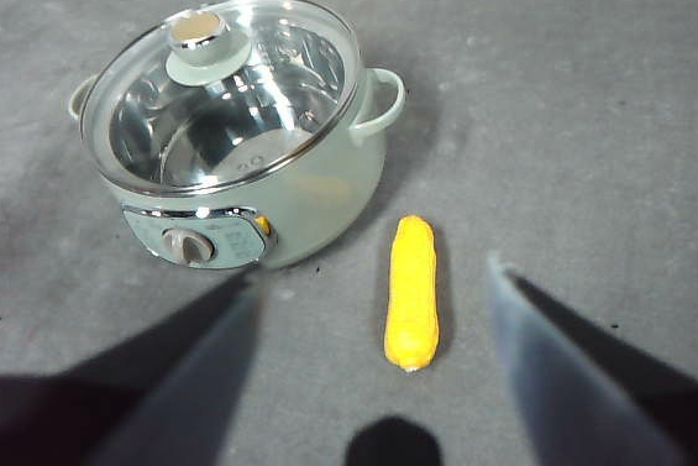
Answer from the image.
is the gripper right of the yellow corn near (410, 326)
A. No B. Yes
A
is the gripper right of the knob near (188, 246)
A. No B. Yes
B
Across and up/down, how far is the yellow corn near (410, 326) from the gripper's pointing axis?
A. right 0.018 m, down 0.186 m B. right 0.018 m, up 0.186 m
A
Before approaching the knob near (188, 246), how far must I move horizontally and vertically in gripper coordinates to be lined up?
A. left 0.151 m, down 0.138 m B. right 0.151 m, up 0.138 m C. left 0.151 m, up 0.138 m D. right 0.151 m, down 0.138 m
A
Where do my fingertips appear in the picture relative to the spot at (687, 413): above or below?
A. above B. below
A
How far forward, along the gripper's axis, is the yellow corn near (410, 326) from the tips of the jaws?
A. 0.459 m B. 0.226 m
B
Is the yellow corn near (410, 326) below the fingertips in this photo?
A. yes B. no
A
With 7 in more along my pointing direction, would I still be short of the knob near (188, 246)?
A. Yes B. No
A
